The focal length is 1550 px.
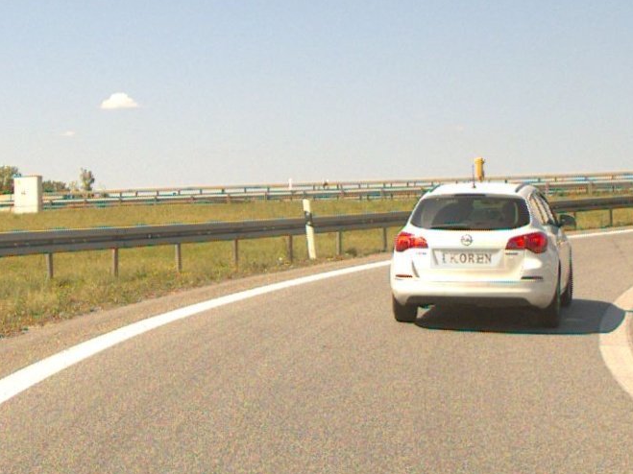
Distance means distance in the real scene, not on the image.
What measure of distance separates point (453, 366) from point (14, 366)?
12.4 ft

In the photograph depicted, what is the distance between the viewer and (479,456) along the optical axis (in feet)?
30.9

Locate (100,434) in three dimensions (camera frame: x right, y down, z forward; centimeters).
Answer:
(-133, 116, 949)

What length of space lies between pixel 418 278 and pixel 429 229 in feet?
1.63

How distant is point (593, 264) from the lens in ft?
90.7

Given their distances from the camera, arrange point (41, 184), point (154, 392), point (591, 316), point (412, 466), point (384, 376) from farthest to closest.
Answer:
point (41, 184)
point (591, 316)
point (384, 376)
point (154, 392)
point (412, 466)

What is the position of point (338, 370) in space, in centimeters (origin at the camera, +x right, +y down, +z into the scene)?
(18, 107, 1311)

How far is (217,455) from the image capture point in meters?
9.07

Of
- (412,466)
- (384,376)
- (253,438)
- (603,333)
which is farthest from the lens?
(603,333)

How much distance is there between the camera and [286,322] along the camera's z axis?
17.1m

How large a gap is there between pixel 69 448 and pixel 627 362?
673 cm

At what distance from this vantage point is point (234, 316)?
700 inches

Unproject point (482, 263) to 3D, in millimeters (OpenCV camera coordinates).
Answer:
(1661, 254, 15938)

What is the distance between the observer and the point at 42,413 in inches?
405

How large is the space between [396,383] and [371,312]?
5911 mm

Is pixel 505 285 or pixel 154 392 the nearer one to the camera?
pixel 154 392

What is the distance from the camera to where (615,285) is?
23.2 metres

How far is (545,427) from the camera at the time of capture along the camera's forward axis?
10.5 metres

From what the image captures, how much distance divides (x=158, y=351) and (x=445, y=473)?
19.0 ft

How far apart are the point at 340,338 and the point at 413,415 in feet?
16.3

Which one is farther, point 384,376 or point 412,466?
point 384,376

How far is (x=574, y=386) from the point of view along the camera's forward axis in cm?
1254

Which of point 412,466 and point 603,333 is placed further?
point 603,333
